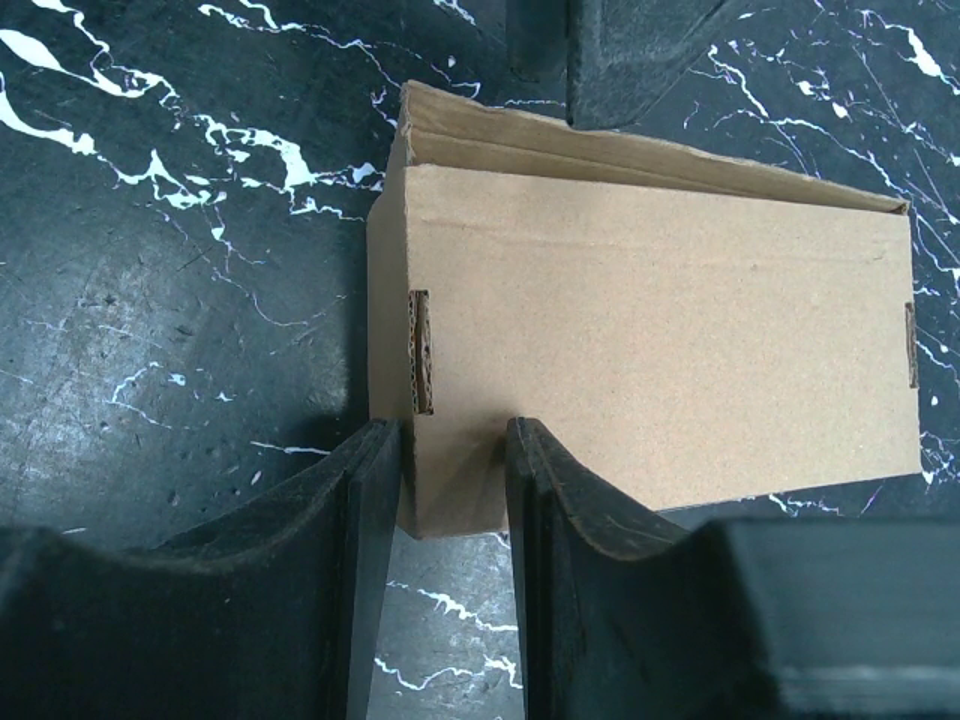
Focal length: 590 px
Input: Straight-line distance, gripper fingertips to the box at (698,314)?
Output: 8.0 centimetres from the fingertips.
